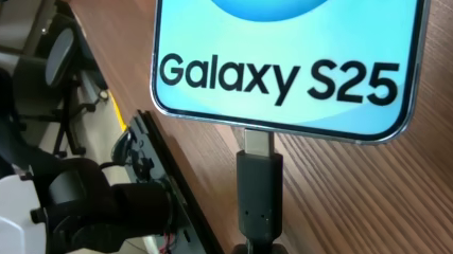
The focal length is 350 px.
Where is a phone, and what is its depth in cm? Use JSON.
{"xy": [291, 20], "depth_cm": 7.2}
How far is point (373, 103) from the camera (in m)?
0.067
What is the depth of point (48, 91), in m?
2.107
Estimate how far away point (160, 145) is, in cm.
45.4
